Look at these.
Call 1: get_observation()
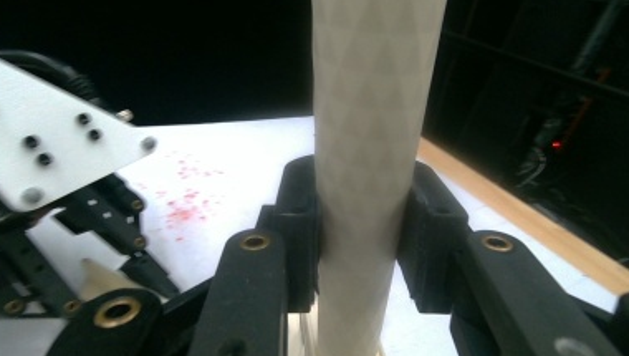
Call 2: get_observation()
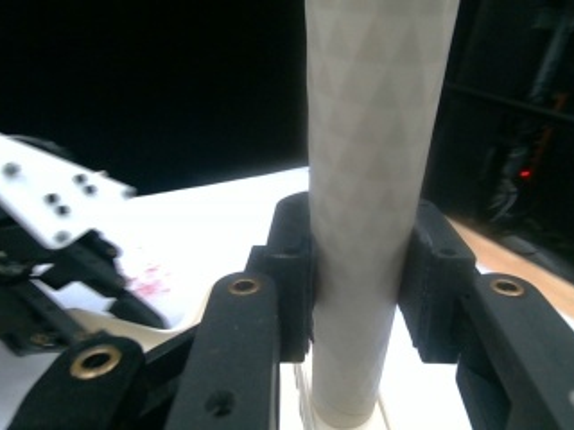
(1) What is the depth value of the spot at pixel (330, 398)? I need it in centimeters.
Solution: approx. 11.7 centimetres
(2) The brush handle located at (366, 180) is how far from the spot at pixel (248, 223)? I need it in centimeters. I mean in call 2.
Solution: approx. 40.4 centimetres
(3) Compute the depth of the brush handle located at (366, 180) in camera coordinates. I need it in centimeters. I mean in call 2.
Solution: approx. 7.3 centimetres
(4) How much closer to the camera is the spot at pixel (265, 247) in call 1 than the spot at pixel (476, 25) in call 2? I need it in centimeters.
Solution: 112.5 centimetres
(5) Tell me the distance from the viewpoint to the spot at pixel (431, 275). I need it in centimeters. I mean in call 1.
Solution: approx. 8.0 centimetres
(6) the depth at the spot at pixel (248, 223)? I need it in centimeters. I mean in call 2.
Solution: approx. 47.2 centimetres
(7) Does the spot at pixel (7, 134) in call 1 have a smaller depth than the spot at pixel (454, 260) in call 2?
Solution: no
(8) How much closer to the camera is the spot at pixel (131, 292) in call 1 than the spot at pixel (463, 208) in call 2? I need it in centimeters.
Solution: 147.8 centimetres
